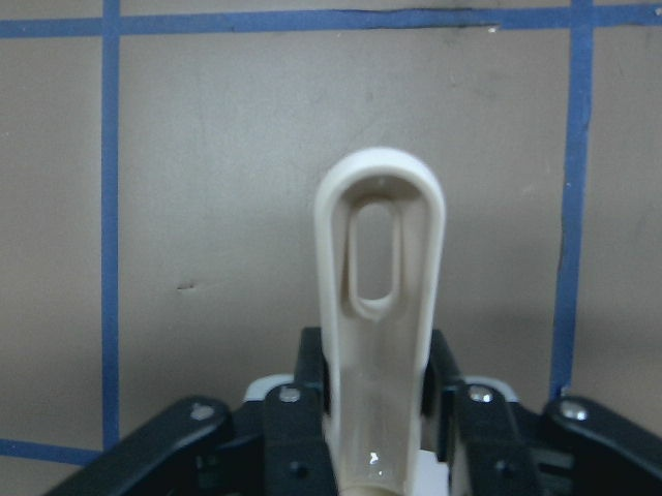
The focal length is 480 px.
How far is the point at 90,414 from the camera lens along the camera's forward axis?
27.5 cm

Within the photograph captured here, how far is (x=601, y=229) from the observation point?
230 millimetres

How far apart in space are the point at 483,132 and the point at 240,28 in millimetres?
140

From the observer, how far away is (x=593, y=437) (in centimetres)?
9.5

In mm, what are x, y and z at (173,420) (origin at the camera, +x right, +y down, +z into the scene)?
(-33, 35, 97)

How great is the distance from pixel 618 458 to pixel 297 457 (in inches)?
2.44

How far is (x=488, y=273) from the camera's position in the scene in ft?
0.781

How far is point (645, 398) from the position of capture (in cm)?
22.8

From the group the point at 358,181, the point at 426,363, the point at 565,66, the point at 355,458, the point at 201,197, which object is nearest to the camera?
the point at 358,181

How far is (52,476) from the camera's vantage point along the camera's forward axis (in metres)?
0.278

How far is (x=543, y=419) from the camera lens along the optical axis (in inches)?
4.06

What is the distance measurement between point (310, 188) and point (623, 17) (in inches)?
6.78

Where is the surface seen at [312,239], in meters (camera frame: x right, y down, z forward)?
(-0.012, -0.004, 0.253)

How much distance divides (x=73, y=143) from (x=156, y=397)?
15.2 cm

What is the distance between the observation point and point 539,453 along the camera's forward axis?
10.3cm

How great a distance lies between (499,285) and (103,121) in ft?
0.764

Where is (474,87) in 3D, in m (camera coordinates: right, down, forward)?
(0.069, -0.079, 0.238)

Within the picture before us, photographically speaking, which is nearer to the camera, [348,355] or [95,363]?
[348,355]

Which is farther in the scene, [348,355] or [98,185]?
[98,185]

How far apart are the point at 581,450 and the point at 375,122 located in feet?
0.607

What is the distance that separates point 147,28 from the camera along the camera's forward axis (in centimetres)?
26.6

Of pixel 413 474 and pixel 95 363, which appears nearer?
pixel 413 474

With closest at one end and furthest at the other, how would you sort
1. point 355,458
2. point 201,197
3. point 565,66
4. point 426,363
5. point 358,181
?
point 358,181
point 426,363
point 355,458
point 565,66
point 201,197
